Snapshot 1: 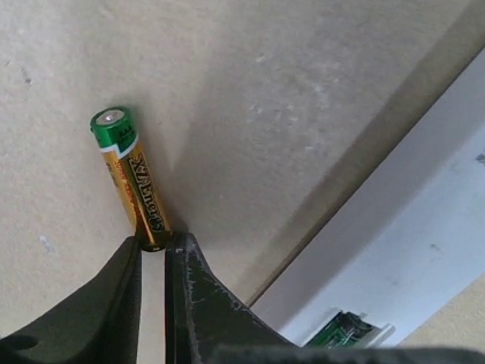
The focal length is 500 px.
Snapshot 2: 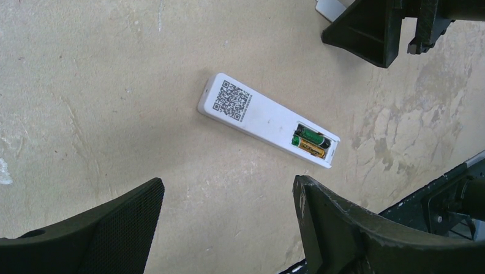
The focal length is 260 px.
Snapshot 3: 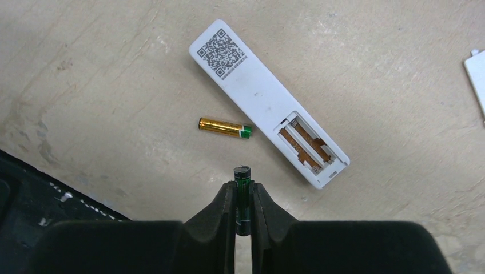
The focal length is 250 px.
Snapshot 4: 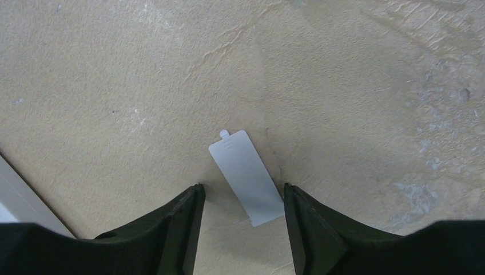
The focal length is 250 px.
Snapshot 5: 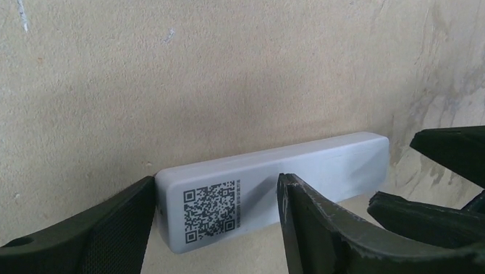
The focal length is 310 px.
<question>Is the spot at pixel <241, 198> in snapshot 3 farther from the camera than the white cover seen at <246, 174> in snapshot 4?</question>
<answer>no</answer>
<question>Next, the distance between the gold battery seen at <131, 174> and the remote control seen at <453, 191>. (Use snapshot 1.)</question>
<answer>7.8 cm</answer>
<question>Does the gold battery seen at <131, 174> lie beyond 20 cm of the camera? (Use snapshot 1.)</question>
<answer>no</answer>
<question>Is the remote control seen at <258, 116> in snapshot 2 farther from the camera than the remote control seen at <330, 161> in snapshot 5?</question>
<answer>yes</answer>
